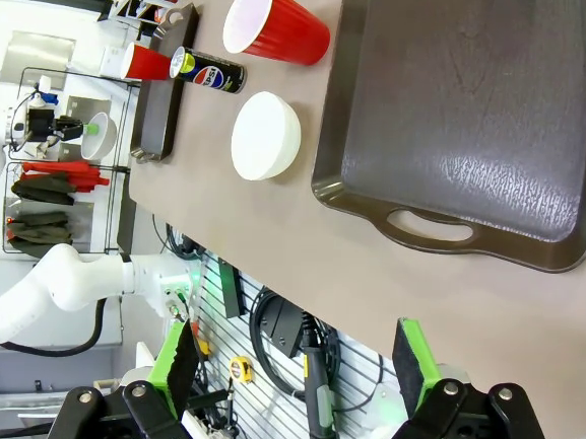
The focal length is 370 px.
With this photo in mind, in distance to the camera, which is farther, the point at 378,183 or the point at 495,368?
the point at 378,183

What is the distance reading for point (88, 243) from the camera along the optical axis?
4036 mm

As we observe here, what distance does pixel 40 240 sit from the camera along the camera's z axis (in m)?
3.62

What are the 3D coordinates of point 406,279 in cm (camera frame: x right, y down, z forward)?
(10.8, 5.7, 33.6)

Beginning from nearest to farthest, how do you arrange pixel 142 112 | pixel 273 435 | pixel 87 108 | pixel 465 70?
pixel 465 70 → pixel 273 435 → pixel 142 112 → pixel 87 108

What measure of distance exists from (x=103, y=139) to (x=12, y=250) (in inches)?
161.77

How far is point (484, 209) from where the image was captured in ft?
0.91

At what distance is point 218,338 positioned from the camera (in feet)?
2.90

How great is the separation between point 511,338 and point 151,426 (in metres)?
0.28

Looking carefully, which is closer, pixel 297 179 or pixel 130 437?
pixel 130 437

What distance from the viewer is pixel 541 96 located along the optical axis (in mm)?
236

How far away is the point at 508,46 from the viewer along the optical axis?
0.26 m

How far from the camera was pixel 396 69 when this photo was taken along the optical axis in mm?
348

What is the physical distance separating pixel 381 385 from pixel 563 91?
467 mm

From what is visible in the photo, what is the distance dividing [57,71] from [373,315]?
14.427 ft

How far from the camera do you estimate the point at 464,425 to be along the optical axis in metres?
0.08

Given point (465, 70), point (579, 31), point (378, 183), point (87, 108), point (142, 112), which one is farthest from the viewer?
point (87, 108)

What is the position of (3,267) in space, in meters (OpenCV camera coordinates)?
(-3.567, 0.574, 3.534)

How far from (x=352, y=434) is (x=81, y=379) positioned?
5.34 meters

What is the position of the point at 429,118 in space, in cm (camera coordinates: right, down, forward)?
(12.7, -9.5, 31.9)

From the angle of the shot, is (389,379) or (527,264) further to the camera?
(389,379)

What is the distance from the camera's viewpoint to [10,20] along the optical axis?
2783mm

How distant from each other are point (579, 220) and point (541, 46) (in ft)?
0.47
